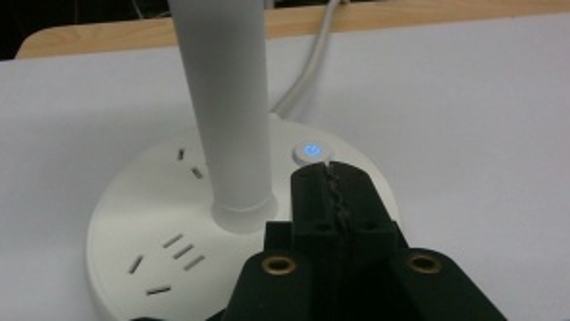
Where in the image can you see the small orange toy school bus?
Not in frame

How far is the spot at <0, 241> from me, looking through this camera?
About 178 millimeters

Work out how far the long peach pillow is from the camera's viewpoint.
No long peach pillow visible

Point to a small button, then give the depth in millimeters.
<309, 150>, 174 millimeters

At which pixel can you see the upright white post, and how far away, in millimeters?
<224, 77>, 108 millimeters

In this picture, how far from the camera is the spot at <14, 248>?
About 175 millimeters

